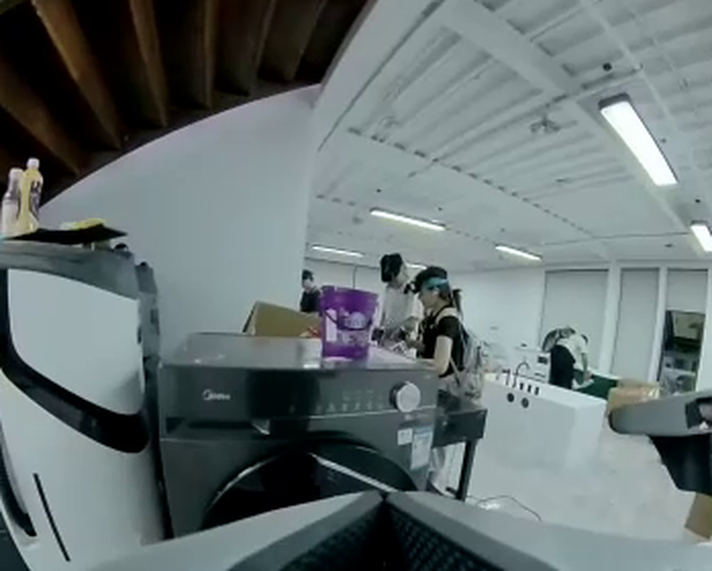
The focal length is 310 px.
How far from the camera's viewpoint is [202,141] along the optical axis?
1780 mm

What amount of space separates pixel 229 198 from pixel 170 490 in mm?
1748

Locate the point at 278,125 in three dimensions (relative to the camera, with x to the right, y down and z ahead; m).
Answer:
(-0.520, -1.084, 2.015)

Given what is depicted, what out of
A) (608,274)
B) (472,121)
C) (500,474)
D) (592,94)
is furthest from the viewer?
(608,274)

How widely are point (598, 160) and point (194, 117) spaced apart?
3.23 metres

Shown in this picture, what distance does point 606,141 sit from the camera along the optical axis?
1859mm

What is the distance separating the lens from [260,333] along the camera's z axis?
145.1 centimetres

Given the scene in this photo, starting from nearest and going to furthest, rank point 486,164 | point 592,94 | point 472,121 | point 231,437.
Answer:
point 231,437, point 592,94, point 472,121, point 486,164

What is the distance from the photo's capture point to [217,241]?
183.7 cm

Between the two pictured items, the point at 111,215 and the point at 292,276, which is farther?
the point at 292,276

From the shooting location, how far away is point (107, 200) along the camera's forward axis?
1.52m

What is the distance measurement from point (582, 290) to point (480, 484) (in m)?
4.47

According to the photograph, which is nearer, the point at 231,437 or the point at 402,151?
the point at 231,437

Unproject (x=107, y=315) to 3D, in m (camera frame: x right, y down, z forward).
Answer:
(-0.554, 0.044, 0.593)

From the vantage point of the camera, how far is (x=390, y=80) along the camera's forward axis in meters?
2.11

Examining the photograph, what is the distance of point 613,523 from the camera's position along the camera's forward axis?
1280 millimetres

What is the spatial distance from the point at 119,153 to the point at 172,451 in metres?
1.82

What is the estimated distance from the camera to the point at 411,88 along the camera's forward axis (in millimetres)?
2168

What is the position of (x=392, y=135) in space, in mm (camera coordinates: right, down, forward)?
(328, -1431, 2864)

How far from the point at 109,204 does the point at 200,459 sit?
1725 millimetres

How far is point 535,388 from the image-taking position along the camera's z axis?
9.236 ft

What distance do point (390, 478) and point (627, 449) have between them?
369.3 cm
